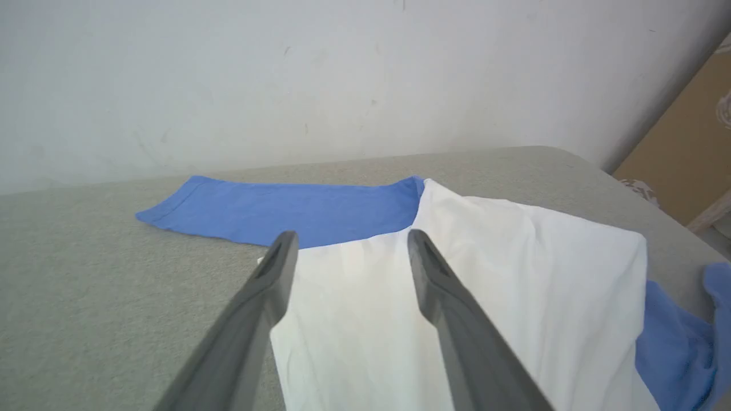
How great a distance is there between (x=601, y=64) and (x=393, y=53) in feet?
1.790

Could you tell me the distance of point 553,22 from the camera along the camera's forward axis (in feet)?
1.736

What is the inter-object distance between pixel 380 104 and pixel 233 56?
0.859 ft

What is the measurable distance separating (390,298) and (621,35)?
825 millimetres

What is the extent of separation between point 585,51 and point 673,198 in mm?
542

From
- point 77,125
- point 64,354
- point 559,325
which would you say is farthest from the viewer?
point 77,125

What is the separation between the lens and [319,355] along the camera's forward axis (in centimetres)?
21.3

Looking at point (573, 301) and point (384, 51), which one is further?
point (384, 51)

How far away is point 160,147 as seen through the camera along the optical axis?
468 mm

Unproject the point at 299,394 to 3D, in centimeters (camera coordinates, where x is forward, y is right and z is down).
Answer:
(19.3, -4.6, 12.3)

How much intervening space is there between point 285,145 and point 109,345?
0.412m

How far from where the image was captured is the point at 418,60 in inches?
19.80

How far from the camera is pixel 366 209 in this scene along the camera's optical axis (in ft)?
1.124

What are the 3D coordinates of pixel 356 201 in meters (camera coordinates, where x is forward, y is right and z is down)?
(0.355, -0.010, -0.022)

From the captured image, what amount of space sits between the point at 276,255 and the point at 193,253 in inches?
8.84

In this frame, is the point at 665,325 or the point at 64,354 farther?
the point at 665,325

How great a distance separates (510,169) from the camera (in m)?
0.477

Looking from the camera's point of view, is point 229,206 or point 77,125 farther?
point 77,125

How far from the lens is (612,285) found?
25.8cm

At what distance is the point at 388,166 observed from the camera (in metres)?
0.446

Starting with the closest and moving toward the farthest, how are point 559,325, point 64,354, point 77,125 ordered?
point 64,354 → point 559,325 → point 77,125

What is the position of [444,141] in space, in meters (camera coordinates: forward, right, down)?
(0.652, 0.184, -0.179)

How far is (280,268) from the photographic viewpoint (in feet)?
0.286
